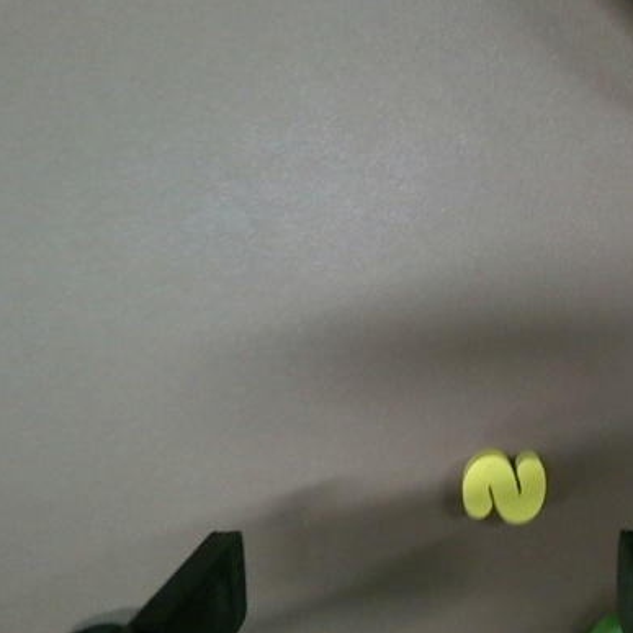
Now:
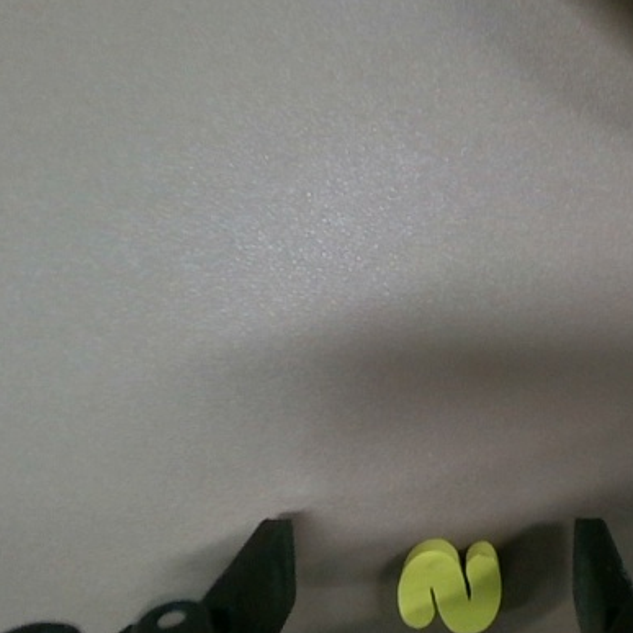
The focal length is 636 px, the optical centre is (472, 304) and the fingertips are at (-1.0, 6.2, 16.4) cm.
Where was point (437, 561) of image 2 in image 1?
[493, 465]
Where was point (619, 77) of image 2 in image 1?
out of view
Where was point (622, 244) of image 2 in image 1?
out of view
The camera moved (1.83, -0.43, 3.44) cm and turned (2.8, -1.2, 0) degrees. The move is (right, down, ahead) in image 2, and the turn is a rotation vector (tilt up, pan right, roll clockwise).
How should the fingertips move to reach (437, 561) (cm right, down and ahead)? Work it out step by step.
In image 1: (493, 465)
Lens distortion: small
Corrected for the turn = (493, 465) rotated by (-2.8, 1.2, 0) degrees = (507, 499)
Parallax in x = 507 − 437 = 70 px
Pixels from centre = 507 − 472 = 35 px
Depth = (focal length × move right − pixels from centre × move ahead) / parallax = (636 × 1.83 − 35 × 3.44) / 70 = (1163.88 − 120.4) / 70 = 1043.48 / 70 = 14.9 cm
Right of the camera = (x − centre x) × depth / focal length = (437 − 472) × 14.9 / 636 = -0.8 cm
Down from the camera = (y − centre y) × depth / focal length = (561 − 304) × 14.9 / 636 = 6.0 cm
From the fingertips = (right, down, depth) − fingertips = (-0.8, 6.0, 14.9) − (-1.0, 6.2, 16.4) = (0.2, -0.2, -1.5) cm
Would the fingertips close on that exact spot? yes
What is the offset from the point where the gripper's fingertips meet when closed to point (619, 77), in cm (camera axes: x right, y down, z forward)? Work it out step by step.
In image 1: out of view, so can't triangulate
Depth by eye ≈ 15.5 cm
Right of the camera = (x − centre x) × depth / focal length = (619 − 472) × 15.5 / 636 = 3.6 cm
Down from the camera = (y − centre y) × depth / focal length = (77 − 304) × 15.5 / 636 = -5.5 cm
From the fingertips = (right, down, depth) − fingertips = (3.6, -5.5, 15.5) − (-1.0, 6.2, 16.4) = (4.6, -11.7, -0.9) cm
Would the fingertips close on that exact spot? no
